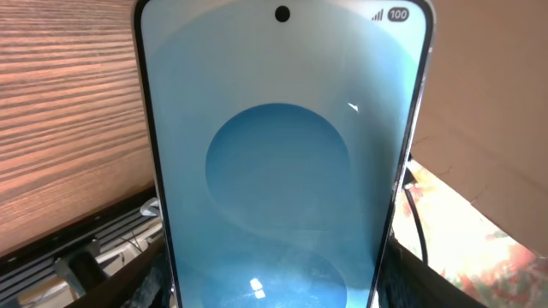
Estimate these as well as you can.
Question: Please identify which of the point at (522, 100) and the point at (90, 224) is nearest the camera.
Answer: the point at (90, 224)

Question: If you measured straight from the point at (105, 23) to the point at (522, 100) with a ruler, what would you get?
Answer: 78.5 cm

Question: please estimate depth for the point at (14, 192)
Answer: 22.3 cm

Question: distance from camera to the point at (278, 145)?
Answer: 7.8 cm

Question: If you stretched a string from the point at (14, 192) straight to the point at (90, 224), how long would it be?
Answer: 10.5 cm

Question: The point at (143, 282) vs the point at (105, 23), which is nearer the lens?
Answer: the point at (143, 282)

